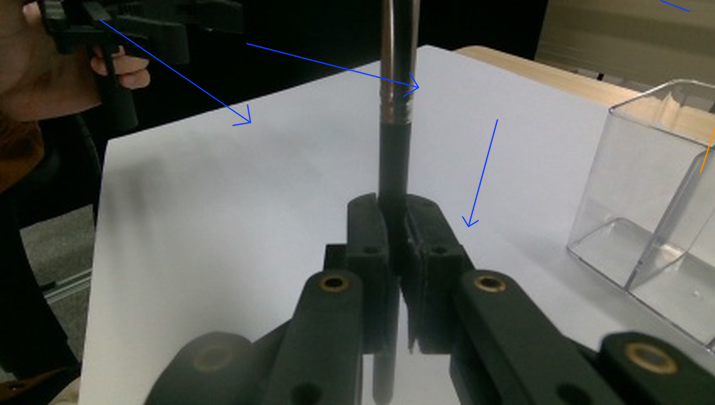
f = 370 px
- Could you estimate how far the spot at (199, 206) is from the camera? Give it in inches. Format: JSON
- {"answer_in": 13.1}
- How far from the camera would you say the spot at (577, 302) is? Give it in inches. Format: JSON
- {"answer_in": 8.4}
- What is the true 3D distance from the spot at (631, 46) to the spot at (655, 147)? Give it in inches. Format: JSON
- {"answer_in": 56.7}
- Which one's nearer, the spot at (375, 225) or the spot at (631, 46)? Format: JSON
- {"answer": "spot at (375, 225)"}
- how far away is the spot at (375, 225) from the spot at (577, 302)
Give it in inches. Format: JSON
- {"answer_in": 7.3}
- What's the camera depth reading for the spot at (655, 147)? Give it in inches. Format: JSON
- {"answer_in": 6.6}
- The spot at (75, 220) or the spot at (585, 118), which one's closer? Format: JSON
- {"answer": "spot at (585, 118)"}
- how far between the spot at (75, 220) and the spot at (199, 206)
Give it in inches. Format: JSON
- {"answer_in": 59.2}
